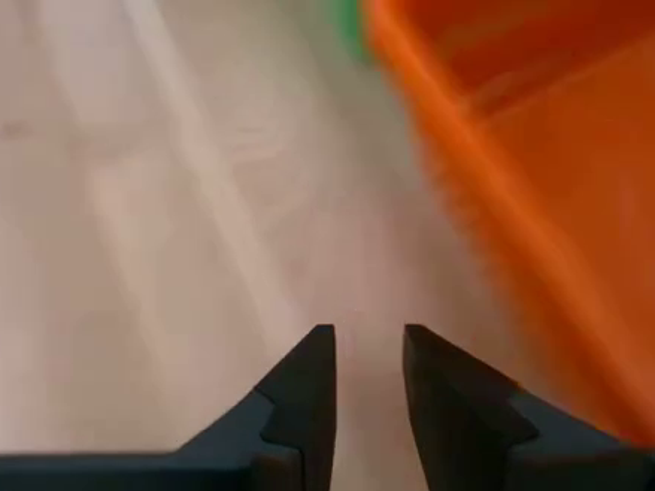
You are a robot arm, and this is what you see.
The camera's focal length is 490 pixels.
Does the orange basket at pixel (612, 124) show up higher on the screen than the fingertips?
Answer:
yes
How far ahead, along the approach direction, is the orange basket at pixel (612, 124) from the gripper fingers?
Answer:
5.0 cm
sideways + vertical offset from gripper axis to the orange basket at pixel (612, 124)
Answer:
7.1 cm right and 4.6 cm up
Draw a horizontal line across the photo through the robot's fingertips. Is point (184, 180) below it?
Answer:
no
